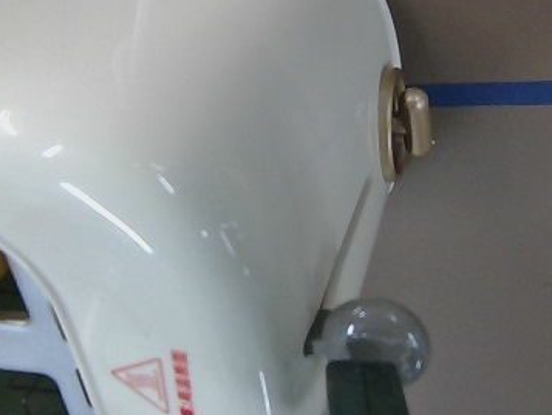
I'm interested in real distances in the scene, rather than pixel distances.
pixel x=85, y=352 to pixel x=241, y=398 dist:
3.6 centimetres.
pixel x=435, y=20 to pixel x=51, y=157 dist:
16.9 centimetres.
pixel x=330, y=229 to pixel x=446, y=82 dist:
11.8 centimetres.
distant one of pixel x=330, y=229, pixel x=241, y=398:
Pixel x=330, y=229.
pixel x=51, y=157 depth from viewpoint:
13.7 centimetres.
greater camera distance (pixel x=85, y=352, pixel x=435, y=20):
Pixel x=435, y=20.
